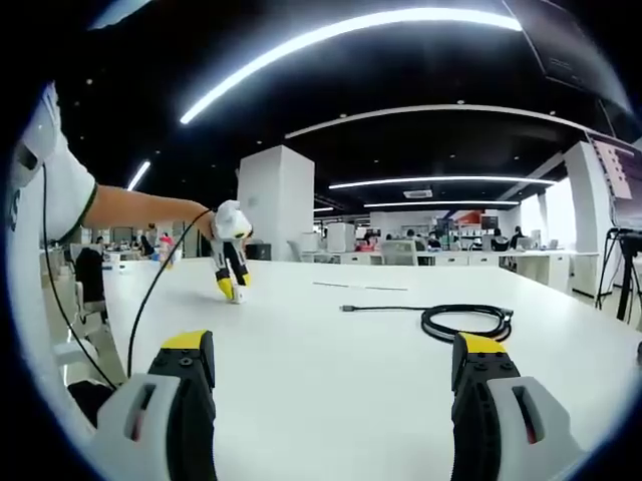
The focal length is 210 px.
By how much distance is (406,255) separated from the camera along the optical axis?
7.149ft

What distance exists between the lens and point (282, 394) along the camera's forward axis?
0.470 feet

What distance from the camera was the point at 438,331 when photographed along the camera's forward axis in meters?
0.250

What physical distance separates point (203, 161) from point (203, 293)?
173.43 inches

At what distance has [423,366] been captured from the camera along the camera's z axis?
179 millimetres

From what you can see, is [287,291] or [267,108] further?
[267,108]

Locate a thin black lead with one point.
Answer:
(150, 301)

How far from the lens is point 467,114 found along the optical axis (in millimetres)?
2277

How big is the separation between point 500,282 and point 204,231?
33.78 inches

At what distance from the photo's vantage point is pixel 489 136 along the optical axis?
8.609 ft

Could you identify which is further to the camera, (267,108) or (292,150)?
(292,150)

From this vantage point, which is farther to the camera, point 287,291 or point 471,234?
point 471,234

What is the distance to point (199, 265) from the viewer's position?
3.721ft

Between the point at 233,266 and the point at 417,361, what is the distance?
414 mm

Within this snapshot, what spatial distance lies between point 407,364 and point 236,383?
0.173 metres

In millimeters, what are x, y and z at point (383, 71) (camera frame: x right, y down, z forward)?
(592, -2016, 1793)

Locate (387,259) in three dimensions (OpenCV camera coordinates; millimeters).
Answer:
(624, 164, 2348)

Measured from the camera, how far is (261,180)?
3.482 meters
